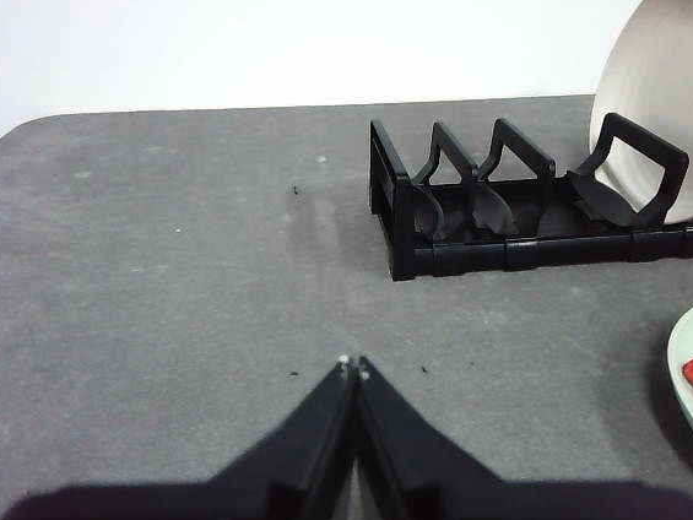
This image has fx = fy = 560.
Check: the spot at (30,375) nearer than 8 inches to camera? Reply YES or NO.
NO
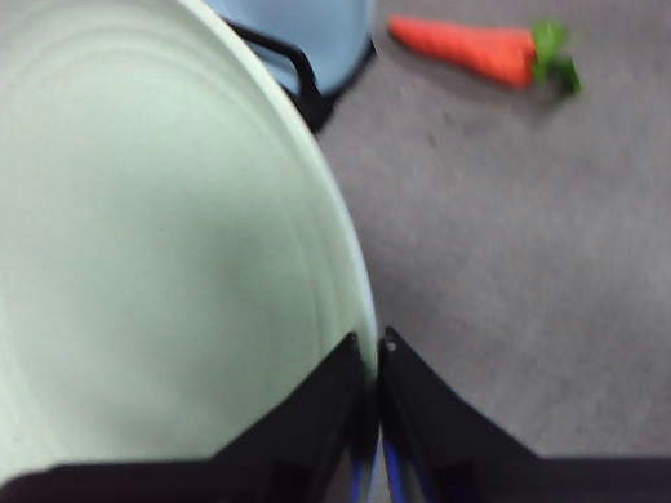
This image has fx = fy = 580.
Check: the spot at (13,360) nearer than 18 inches to camera? Reply YES or NO.
YES
